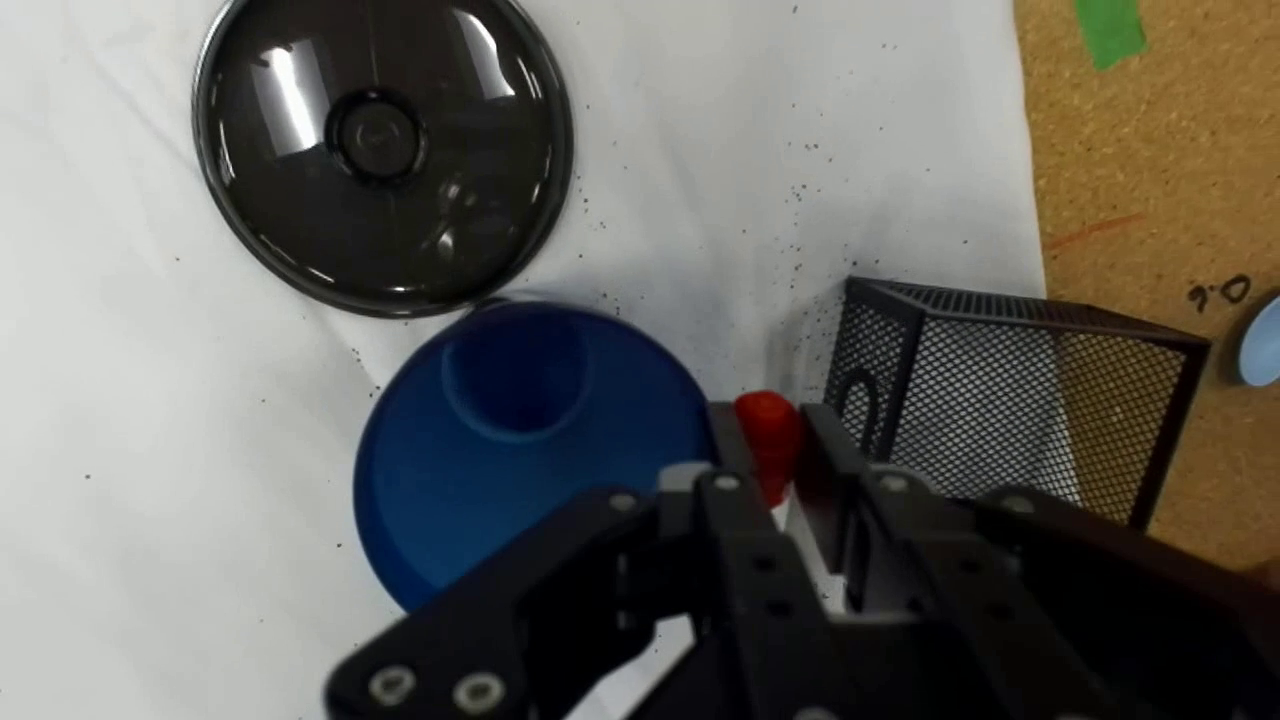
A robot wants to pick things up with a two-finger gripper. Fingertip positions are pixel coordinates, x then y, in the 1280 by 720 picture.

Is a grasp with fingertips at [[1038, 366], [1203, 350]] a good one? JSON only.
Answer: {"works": true}

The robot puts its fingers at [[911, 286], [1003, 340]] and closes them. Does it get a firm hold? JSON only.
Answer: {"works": false, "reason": "too_narrow"}

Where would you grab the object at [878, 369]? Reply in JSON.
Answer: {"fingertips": [[930, 369], [988, 256]]}

